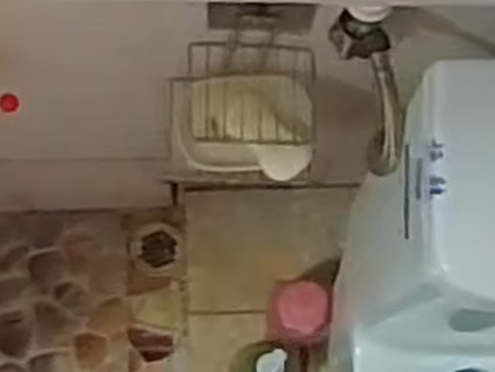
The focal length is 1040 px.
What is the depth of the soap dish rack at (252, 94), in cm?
84.5
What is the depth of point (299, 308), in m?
1.27
